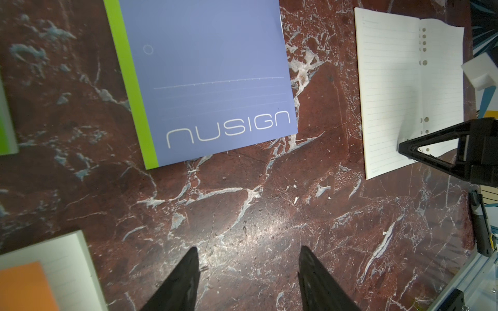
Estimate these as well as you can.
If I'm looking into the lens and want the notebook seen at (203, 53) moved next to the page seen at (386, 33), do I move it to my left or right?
left
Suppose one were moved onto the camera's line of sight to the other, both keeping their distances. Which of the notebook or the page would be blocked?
the page
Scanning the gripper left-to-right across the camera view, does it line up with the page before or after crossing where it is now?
after
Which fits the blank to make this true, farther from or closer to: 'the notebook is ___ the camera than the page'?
closer to
